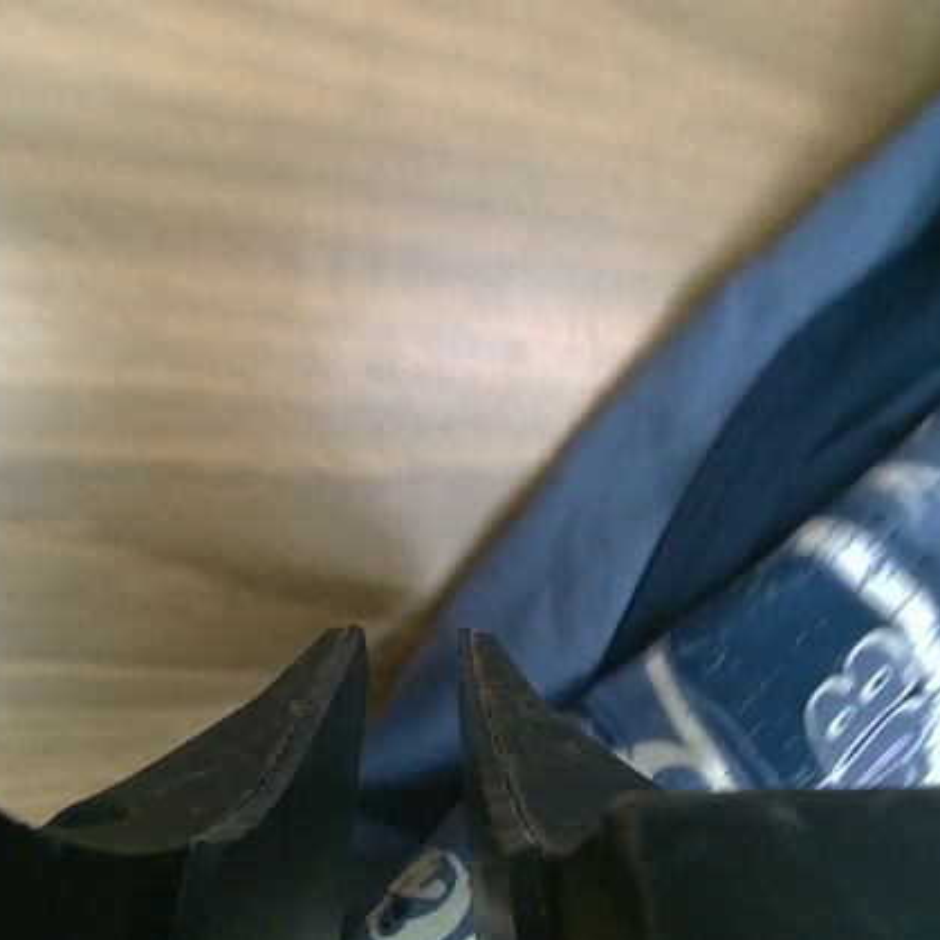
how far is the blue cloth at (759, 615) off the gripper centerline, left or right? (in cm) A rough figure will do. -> Right 6 cm
